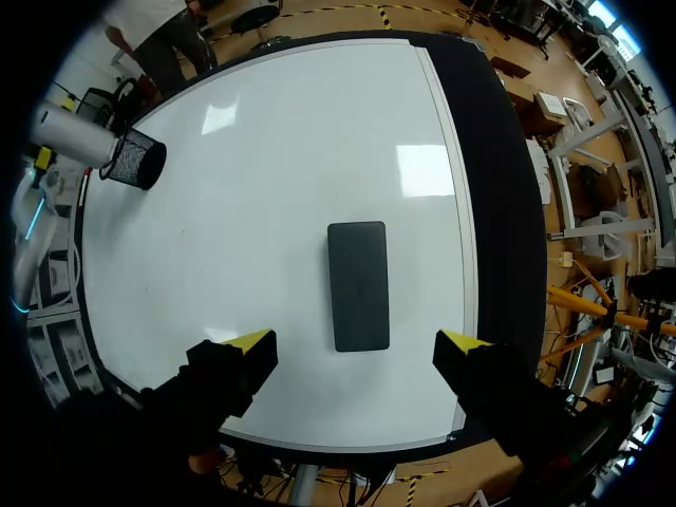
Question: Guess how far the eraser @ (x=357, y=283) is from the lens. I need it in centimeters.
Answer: 17.7 centimeters

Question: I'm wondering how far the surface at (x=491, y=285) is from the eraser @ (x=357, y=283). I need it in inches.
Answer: 6.1 inches

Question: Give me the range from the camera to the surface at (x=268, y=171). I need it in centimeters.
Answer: 22.1 centimeters

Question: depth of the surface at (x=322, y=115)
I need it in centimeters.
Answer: 21.8 centimeters

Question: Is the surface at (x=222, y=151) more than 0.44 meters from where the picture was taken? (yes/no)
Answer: no

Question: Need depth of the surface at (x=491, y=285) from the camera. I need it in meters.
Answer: 0.210 meters

